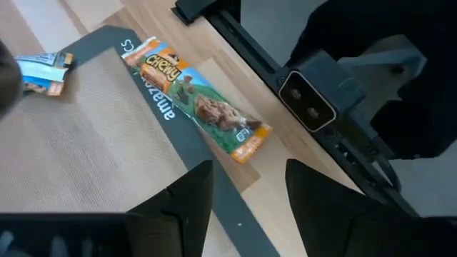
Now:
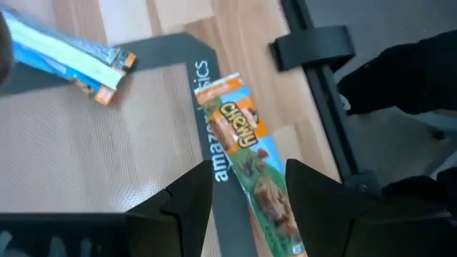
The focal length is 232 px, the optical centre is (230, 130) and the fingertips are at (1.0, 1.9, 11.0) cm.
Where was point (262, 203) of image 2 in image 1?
[203, 116]
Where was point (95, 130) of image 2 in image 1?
[56, 119]
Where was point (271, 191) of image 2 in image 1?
[205, 103]
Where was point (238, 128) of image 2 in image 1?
[164, 68]
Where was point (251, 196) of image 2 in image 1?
[195, 117]
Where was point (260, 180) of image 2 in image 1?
[195, 100]
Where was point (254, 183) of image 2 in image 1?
[193, 106]
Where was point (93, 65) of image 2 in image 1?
[38, 68]
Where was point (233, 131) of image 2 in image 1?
[161, 73]
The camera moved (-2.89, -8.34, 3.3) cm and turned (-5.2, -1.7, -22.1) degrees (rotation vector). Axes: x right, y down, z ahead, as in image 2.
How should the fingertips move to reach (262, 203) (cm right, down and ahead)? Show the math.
In image 1: (203, 116)
Lens distortion: small
With the camera's turn undone = (203, 116) rotated by (5.2, 1.7, 22.1) degrees = (221, 87)
Shift in y = 87 - 203 = -116 px
Pixels from centre = 87 - 130 = -43 px
Depth = (focal length × move down - pixels from centre × move ahead) / shift = (232 × (-8.34) - (-43) × 3.3) / (-116) = (-1934.88 - (-141.9)) / (-116) = -1792.98 / (-116) = 15.5 cm
Right of the camera = (x - centre x) × depth / focal length = (262 - 230) × 15.5 / 232 = 2.1 cm
Down from the camera = (y - centre y) × depth / focal length = (203 - 130) × 15.5 / 232 = 4.9 cm
From the fingertips = (right, down, depth) - fingertips = (2.1, 4.9, 15.5) - (1.0, 1.9, 11.0) = (1.1, 3.0, 4.5) cm
Is that point where the fingertips would close? no
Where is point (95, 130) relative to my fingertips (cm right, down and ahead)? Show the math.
In image 1: (56, 119)
Lens distortion: small
With the camera's turn undone = (56, 119) rotated by (5.2, 1.7, 22.1) degrees = (84, 35)
Shift in y = 35 - 130 = -95 px
Pixels from centre = 35 - 130 = -95 px
Depth = (focal length × move down - pixels from centre × move ahead) / shift = (232 × (-8.34) - (-95) × 3.3) / (-95) = (-1934.88 - (-313.5)) / (-95) = -1621.38 / (-95) = 17.1 cm
Right of the camera = (x - centre x) × depth / focal length = (95 - 230) × 17.1 / 232 = -10.0 cm
Down from the camera = (y - centre y) × depth / focal length = (130 - 130) × 17.1 / 232 = 0.0 cm
From the fingertips = (right, down, depth) - fingertips = (-10.0, 0.0, 17.1) - (1.0, 1.9, 11.0) = (-11.0, -1.9, 6.1) cm
Is that point where the fingertips would close? no
